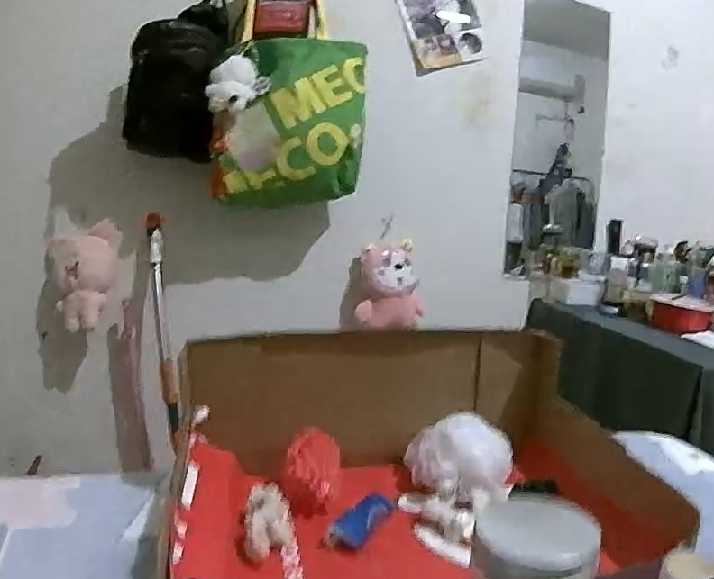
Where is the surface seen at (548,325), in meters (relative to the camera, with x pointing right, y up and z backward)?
(0.501, -0.086, -1.394)

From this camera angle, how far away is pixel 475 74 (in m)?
1.372

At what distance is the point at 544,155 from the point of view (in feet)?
4.733

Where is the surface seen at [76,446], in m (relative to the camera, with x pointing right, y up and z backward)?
(-0.763, -0.363, -1.300)

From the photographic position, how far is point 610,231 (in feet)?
4.931

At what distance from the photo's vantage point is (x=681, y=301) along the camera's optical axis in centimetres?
120.6

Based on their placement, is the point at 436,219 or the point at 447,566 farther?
the point at 436,219

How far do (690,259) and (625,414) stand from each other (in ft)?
2.230

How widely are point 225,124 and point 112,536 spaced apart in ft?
2.946

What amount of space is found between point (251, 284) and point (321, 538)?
3.259 feet

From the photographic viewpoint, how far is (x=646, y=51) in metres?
1.448

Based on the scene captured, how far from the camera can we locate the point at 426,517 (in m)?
0.407

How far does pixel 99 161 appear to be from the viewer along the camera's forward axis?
4.016ft

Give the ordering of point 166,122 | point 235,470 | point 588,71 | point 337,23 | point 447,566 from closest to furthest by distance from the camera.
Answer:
point 447,566 → point 235,470 → point 166,122 → point 337,23 → point 588,71

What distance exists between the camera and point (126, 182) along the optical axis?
49.07 inches

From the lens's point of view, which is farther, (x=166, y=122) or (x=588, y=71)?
(x=588, y=71)

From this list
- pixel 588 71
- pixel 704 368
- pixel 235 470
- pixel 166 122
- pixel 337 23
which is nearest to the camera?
pixel 235 470

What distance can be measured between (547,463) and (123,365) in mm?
1116

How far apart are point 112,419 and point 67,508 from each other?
37.86 inches

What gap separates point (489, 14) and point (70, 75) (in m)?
1.062

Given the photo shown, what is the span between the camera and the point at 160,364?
1.184 meters

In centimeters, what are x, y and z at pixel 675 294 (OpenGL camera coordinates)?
(86.3, 2.3, -134.6)

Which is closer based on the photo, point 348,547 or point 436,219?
point 348,547
